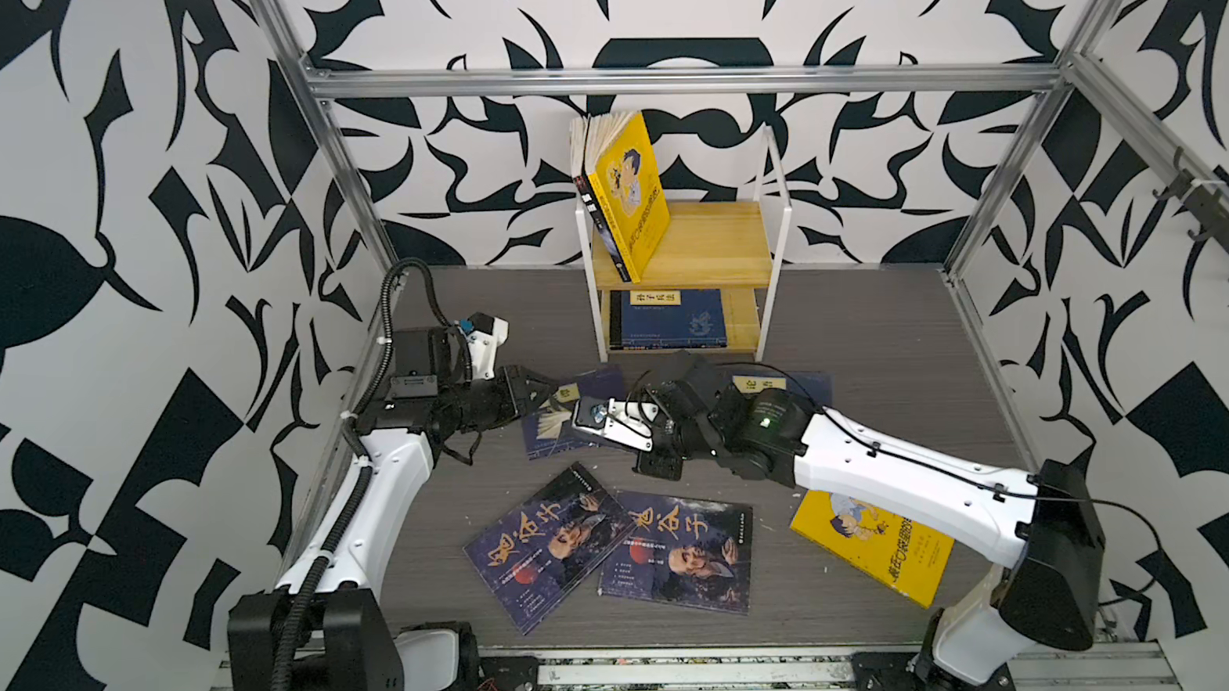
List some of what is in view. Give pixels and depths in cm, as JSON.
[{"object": "black book leaning on shelf", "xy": [584, 182], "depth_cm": 78.5}, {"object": "wooden white frame bookshelf", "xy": [710, 281], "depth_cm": 94.2}]
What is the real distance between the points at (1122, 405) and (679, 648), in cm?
71.5
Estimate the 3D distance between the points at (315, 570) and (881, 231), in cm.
113.4
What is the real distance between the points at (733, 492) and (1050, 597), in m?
0.53
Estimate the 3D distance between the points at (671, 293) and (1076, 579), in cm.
76.5
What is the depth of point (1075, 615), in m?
0.43
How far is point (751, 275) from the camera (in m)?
0.94
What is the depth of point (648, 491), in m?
0.92
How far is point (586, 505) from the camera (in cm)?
88.9
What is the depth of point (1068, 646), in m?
0.46
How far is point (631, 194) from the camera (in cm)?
88.5
